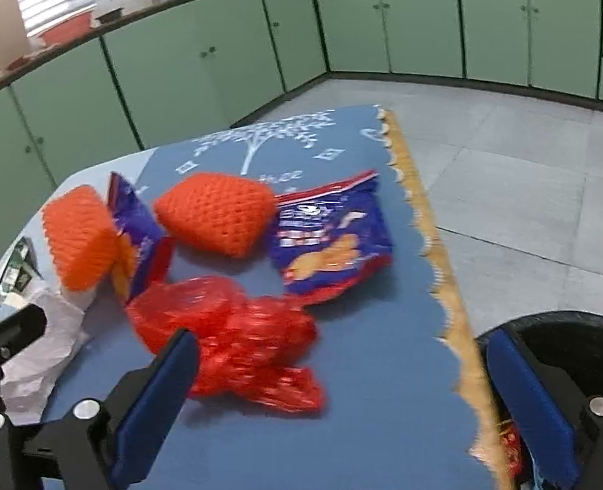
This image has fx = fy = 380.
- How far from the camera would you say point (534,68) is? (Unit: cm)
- about 144.5 centimetres
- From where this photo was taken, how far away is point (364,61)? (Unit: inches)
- about 82.7 inches
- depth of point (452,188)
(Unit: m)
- about 1.146 metres
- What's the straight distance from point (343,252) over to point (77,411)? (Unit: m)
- about 0.198 metres
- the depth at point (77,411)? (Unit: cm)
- about 6.9 centimetres
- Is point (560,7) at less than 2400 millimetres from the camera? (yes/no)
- yes
